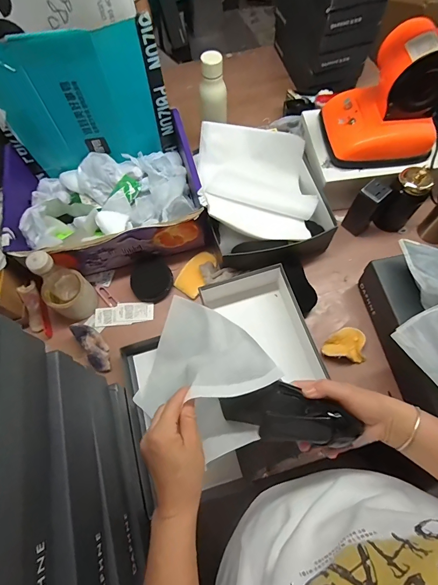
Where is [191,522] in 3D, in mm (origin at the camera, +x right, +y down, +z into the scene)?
(-29, 241, 341)

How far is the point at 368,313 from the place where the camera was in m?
0.689

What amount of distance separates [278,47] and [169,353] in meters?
1.015

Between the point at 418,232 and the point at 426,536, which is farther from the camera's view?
the point at 418,232

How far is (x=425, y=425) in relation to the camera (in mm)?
383

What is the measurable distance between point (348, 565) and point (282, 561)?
0.076m

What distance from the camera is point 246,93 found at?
1069 millimetres

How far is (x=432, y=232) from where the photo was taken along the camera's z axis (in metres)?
0.739

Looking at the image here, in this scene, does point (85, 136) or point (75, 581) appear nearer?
point (75, 581)

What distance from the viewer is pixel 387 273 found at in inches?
24.76

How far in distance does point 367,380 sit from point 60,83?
83.4cm

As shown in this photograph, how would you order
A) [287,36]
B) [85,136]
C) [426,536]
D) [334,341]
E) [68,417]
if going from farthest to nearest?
[287,36], [85,136], [334,341], [68,417], [426,536]

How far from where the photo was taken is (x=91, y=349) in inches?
25.54

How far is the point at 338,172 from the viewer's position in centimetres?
70.5

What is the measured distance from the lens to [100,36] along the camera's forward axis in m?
0.572

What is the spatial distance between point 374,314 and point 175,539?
21.44 inches

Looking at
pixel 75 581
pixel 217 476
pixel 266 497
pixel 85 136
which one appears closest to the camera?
pixel 75 581

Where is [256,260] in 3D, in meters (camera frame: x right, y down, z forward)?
(0.082, -0.069, 0.697)

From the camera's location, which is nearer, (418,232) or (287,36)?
(418,232)

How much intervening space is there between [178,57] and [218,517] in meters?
2.395

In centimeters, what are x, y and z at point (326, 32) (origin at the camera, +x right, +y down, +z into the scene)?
(25.5, -61.4, 76.6)

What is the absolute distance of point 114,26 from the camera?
56.7 cm

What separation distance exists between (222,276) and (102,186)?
1.183ft
